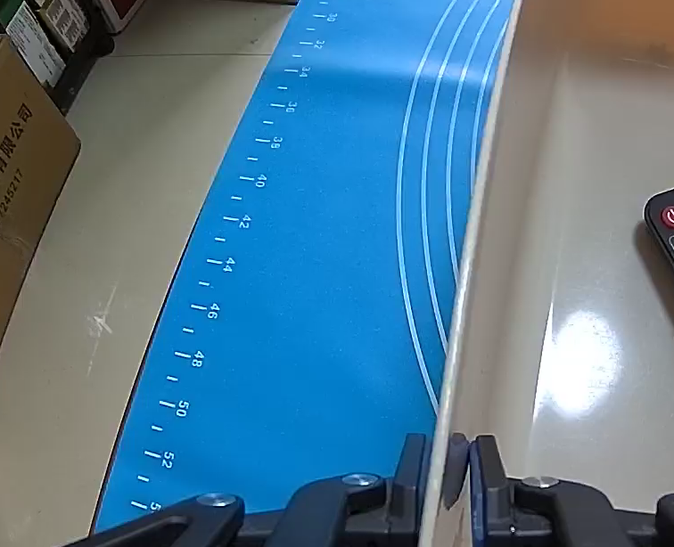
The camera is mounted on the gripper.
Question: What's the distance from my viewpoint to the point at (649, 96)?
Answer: Roughly 10.4 in from the viewpoint.

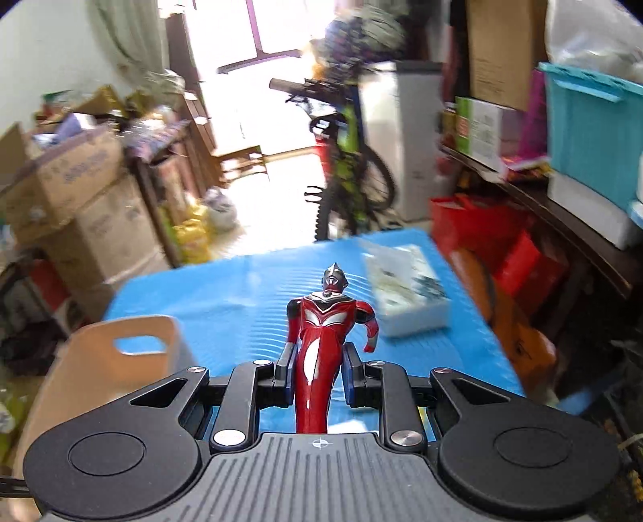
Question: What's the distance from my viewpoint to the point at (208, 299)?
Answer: Roughly 20.5 in from the viewpoint.

